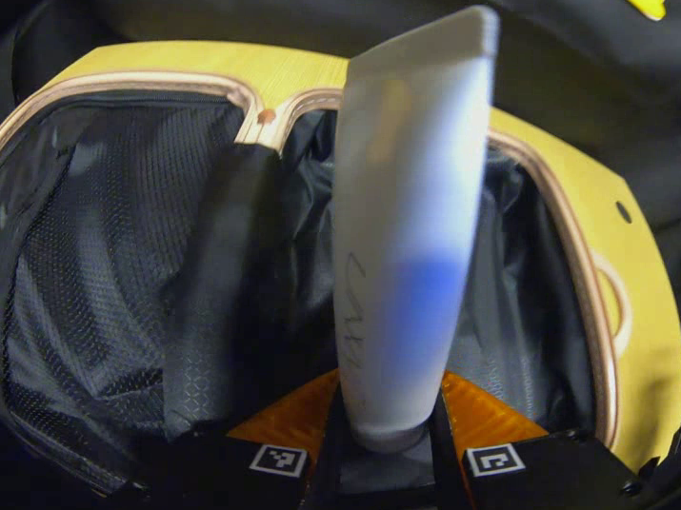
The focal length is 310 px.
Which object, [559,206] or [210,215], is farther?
[559,206]

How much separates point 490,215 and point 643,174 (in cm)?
58.4

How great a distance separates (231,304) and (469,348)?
6.00 inches

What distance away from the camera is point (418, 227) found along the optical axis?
5.3 cm

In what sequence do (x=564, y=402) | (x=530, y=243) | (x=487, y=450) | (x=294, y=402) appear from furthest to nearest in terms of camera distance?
(x=530, y=243)
(x=564, y=402)
(x=294, y=402)
(x=487, y=450)

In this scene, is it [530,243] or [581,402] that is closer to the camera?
[581,402]

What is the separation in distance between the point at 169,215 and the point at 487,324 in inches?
8.35

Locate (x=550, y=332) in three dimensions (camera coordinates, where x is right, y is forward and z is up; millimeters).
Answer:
(143, 168, -65)

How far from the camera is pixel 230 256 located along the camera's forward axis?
112mm

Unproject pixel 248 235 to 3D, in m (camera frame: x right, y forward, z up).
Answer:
(-0.037, 0.117, 0.008)

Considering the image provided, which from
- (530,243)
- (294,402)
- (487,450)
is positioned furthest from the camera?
(530,243)

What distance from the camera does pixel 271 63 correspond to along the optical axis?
289mm

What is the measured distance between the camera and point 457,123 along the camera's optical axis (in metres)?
0.04

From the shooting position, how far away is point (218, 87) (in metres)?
0.16

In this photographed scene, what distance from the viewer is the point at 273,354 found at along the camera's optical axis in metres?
0.14

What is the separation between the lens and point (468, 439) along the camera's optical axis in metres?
0.07

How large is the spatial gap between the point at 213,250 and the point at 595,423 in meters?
0.25

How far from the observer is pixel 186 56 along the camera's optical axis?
10.59 inches

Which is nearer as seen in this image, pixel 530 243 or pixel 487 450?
pixel 487 450

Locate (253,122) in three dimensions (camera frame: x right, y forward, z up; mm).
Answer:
(-49, 140, 77)

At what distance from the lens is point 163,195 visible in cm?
13.8

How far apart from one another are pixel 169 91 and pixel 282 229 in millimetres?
146

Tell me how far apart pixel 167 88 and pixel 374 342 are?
22.5cm
